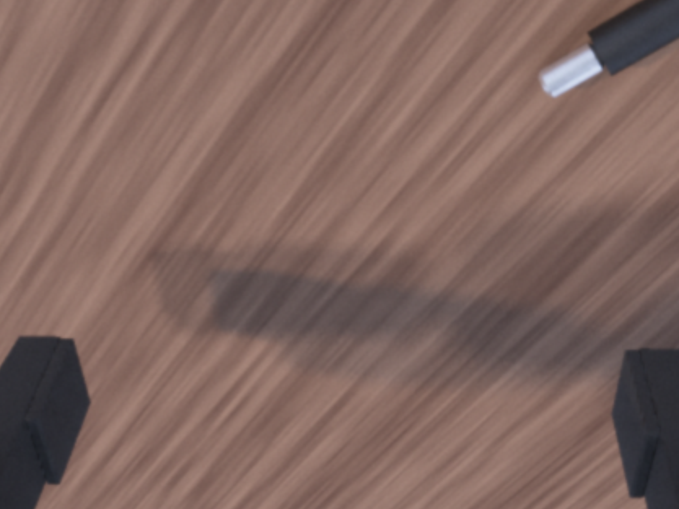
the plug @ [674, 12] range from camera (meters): 0.153
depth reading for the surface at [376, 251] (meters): 0.193
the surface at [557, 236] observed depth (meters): 0.191
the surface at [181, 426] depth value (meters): 0.224
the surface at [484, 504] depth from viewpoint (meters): 0.244
